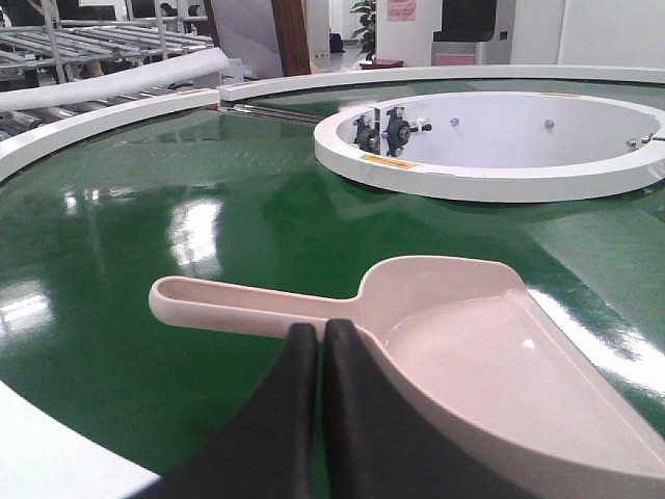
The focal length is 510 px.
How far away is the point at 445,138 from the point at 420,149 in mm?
64

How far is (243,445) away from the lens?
70mm

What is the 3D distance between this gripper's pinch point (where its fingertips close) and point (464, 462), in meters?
0.06

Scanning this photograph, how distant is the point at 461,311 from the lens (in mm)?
417

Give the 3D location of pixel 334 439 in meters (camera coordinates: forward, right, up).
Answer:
(0.096, 0.003, -0.040)

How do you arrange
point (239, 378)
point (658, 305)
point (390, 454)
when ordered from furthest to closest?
1. point (658, 305)
2. point (239, 378)
3. point (390, 454)

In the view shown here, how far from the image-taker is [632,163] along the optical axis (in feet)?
2.09

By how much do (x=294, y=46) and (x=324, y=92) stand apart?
1.788ft

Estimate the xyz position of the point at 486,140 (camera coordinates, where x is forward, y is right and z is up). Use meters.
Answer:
(1.152, 0.381, 0.194)

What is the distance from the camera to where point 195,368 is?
0.37 meters

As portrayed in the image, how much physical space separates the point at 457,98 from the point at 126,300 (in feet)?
2.98

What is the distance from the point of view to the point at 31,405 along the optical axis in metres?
0.31

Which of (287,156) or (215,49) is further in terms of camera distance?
(215,49)

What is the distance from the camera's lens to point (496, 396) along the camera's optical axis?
326 mm

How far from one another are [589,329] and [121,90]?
5.402 ft

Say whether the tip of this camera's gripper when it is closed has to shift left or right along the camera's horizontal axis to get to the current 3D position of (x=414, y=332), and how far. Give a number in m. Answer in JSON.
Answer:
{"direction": "right", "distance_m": 0.074}

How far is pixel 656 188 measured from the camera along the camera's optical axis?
25.67 inches

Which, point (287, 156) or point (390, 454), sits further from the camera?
point (287, 156)

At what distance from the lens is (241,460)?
66mm

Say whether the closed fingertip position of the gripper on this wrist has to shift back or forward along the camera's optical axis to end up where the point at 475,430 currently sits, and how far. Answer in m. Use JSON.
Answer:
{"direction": "forward", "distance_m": 0.115}

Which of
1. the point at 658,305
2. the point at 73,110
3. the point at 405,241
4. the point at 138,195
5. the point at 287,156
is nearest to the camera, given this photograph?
the point at 658,305

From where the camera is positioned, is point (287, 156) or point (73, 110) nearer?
point (287, 156)

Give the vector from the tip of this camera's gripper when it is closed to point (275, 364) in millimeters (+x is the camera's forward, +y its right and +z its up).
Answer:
(-27, -8, 5)

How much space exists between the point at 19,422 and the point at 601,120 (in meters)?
1.04

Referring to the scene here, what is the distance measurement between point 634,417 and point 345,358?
285 mm

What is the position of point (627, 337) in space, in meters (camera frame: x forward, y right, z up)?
(0.376, 0.227, -0.080)

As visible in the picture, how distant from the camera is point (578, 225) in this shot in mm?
562
